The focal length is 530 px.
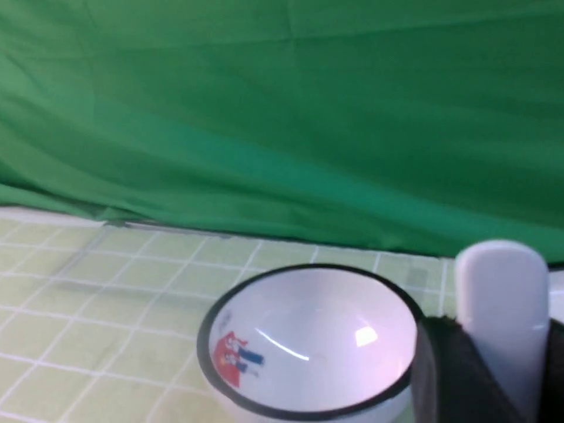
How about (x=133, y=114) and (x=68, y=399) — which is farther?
(x=133, y=114)

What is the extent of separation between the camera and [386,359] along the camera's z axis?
260mm

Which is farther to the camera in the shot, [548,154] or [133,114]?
[133,114]

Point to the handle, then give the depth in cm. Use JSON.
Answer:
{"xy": [501, 294], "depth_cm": 11.2}

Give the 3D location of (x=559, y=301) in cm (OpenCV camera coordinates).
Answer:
(17.0, 5.6, 32.5)

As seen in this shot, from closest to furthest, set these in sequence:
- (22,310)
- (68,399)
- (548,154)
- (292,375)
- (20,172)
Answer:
(292,375) → (68,399) → (548,154) → (22,310) → (20,172)

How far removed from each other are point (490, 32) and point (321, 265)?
0.178m

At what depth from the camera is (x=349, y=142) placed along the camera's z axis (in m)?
0.395

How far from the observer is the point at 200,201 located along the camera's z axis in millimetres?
455

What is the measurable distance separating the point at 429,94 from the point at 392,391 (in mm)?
212

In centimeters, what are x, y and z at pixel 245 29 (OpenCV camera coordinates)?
(-2.6, -13.0, 38.4)

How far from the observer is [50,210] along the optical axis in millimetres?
519

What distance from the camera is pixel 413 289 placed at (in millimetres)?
361

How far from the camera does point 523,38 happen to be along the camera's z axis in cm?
32.4

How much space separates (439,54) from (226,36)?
15.1 cm

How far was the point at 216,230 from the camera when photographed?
1.491 ft

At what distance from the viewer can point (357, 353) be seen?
0.920 ft

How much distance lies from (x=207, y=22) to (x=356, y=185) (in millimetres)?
162
